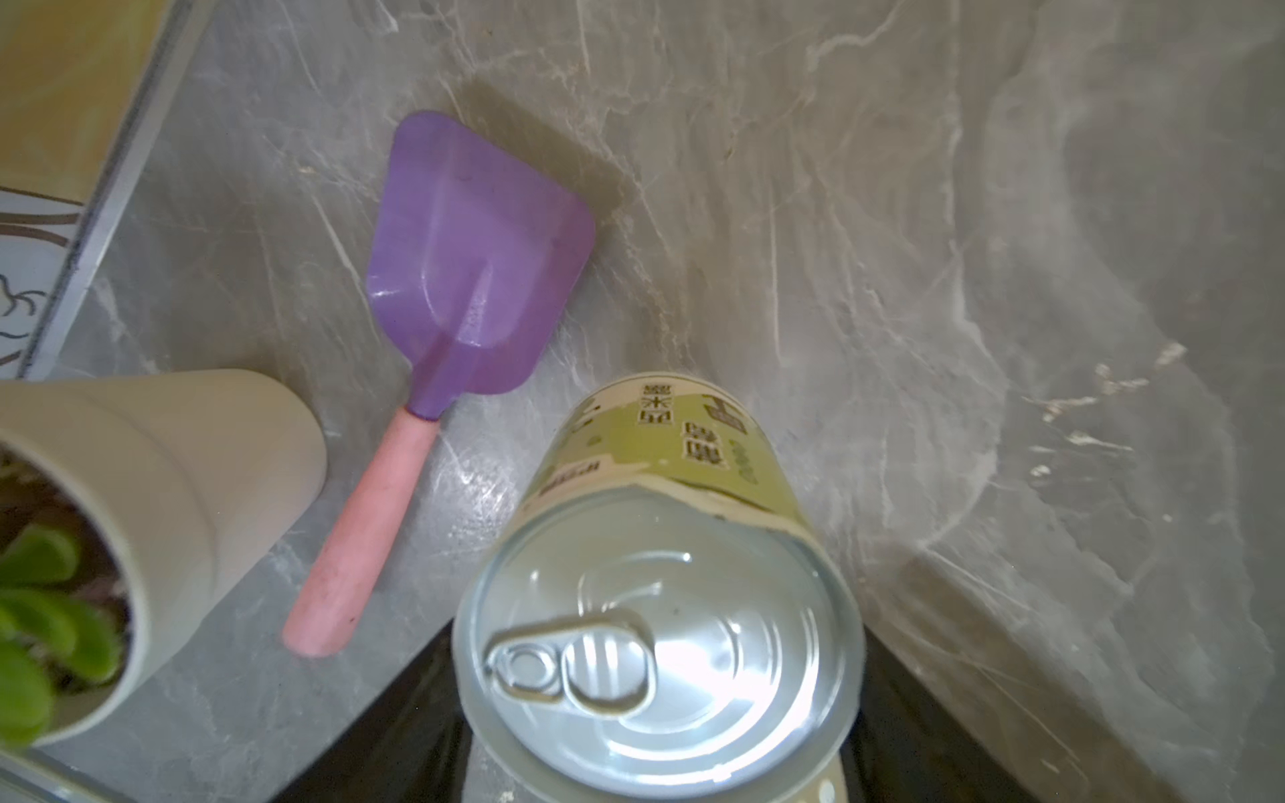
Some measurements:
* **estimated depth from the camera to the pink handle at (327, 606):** 17.9 centimeters.
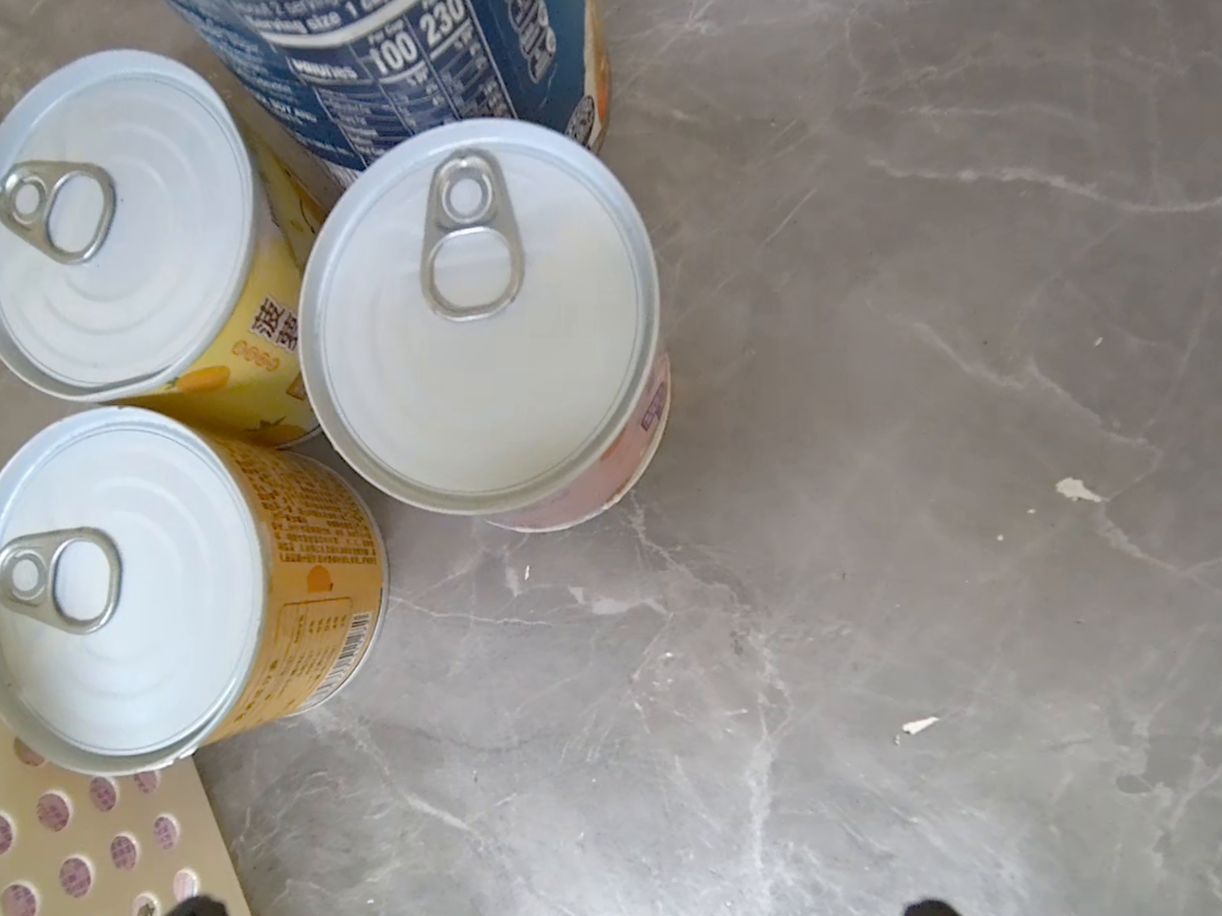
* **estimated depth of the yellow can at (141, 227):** 16.1 centimeters.
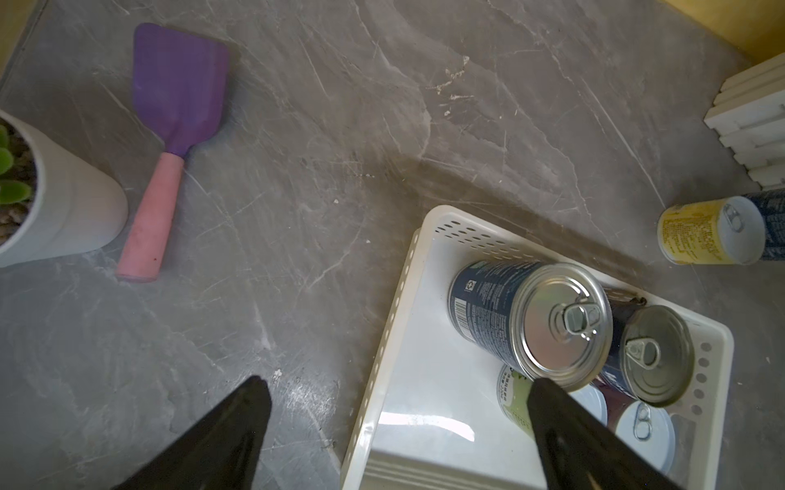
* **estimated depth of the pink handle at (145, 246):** 21.5 centimeters.
